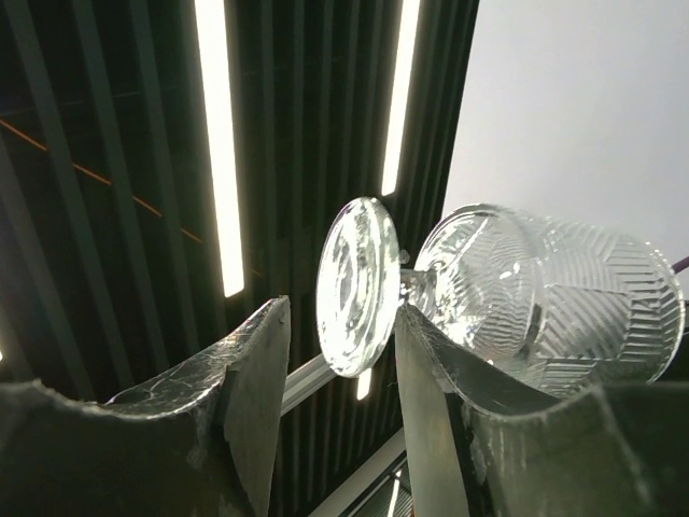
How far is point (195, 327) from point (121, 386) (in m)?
0.383

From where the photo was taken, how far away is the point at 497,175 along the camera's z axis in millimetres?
682

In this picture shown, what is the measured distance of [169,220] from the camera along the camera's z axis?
1.731 metres

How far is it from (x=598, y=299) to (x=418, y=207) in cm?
314.1

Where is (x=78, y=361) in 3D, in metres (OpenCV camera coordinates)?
(-1.001, 0.387, 1.742)

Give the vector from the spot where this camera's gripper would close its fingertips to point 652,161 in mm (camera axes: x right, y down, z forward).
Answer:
(360, -130, 384)

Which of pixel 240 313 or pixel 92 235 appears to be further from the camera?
pixel 240 313

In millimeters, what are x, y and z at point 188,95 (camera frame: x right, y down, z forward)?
(-529, -554, 1580)

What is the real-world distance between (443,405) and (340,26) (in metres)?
2.123

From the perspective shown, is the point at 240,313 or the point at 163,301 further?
the point at 240,313

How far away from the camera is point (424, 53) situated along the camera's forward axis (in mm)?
2472

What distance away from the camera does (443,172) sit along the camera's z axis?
3.257 meters

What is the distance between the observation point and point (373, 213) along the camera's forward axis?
5.19 inches

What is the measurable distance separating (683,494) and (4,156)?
1579 millimetres

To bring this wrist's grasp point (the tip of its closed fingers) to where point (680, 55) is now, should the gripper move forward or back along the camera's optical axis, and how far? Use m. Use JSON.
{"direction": "forward", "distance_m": 0.332}

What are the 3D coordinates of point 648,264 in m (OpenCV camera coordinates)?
(0.099, 0.002, 0.149)

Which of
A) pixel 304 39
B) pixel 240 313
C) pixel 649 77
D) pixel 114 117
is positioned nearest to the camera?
pixel 649 77

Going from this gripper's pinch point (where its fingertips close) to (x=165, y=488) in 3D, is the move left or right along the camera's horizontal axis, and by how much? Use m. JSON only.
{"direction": "left", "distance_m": 0.021}

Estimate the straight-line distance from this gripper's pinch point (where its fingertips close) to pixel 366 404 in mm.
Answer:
3711

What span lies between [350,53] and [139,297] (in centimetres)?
136.5

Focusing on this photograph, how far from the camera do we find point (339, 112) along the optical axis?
85.97 inches

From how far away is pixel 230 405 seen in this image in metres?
0.077

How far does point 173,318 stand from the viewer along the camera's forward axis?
6.684ft

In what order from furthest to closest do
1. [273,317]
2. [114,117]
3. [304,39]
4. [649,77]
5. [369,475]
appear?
[369,475] → [304,39] → [114,117] → [649,77] → [273,317]

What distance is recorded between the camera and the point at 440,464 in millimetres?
73

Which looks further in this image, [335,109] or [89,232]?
[335,109]

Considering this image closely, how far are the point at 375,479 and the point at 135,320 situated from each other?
108.02 inches
